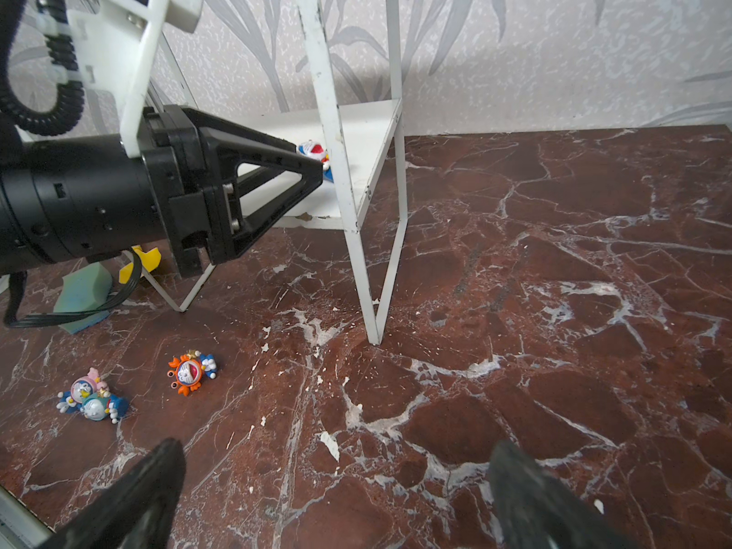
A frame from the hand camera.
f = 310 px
Depth of the floor at (522, 285) from the viewer?
A. 0.37 m B. 0.74 m
A

How far is it from the point at (125, 469) over to the point at (642, 378)?
A. 0.49 m B. 0.83 m C. 0.29 m D. 1.40 m
A

Hey, which is nearer the camera, the point at (508, 200) or the point at (125, 469)?
A. the point at (508, 200) B. the point at (125, 469)
B

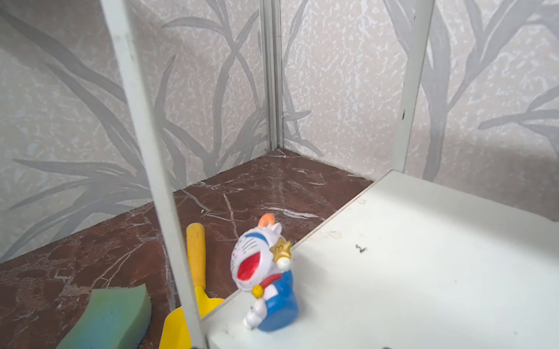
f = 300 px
Depth of the white-blue figurine at (264, 273) from the viewer?
A. 0.12 m B. 0.51 m C. 0.25 m
A

How far is it from the point at (124, 23) over to the white-blue figurine at (264, 273)?
A. 0.09 m B. 0.14 m
A

Hey, which is nearer the camera, the point at (162, 105) or the point at (437, 58)?
A. the point at (437, 58) B. the point at (162, 105)
A

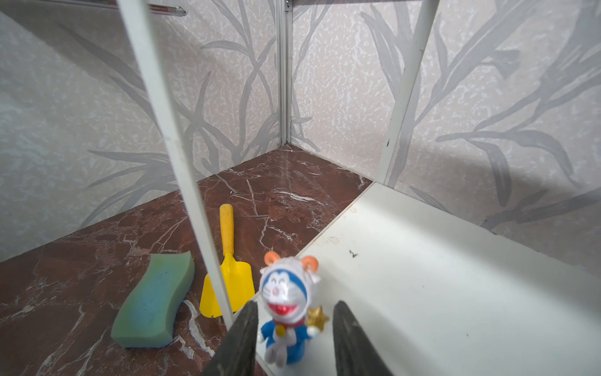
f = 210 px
Depth of the shelf at (423, 276) from the viewer?
A. 0.33 m B. 0.15 m
B

How far is it from the white-blue figurine at (286, 312) over to the shelf at (423, 276)?
A. 0.08 m B. 0.15 m C. 0.11 m D. 0.22 m
C

Hey, which is nearer the camera, the white-blue figurine at (286, 312) or the point at (59, 283)?
A. the white-blue figurine at (286, 312) B. the point at (59, 283)
A

